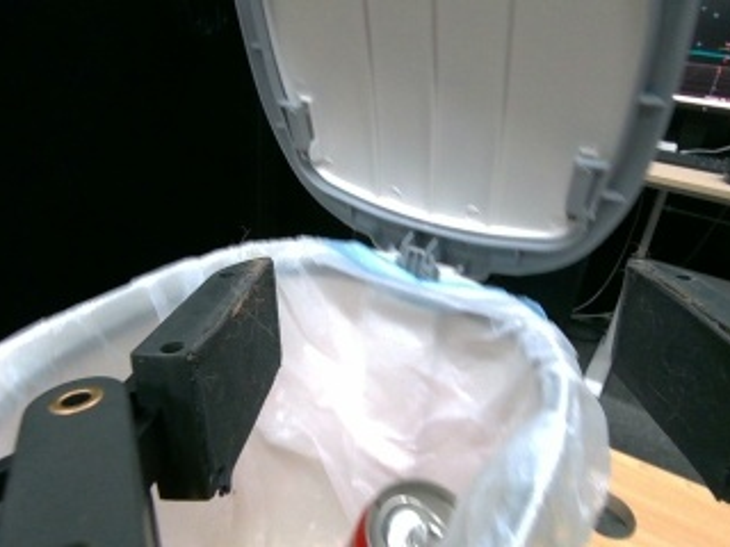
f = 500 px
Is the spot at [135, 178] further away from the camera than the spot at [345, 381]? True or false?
true

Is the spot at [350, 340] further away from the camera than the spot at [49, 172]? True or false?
false

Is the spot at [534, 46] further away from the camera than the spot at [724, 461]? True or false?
true

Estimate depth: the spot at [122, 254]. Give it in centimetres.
about 137.8 centimetres

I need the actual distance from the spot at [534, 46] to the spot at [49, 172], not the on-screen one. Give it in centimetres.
about 128.2 centimetres

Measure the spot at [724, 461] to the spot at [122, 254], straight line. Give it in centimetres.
about 148.7 centimetres

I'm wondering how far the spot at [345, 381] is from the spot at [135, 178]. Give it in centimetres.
about 121.7 centimetres

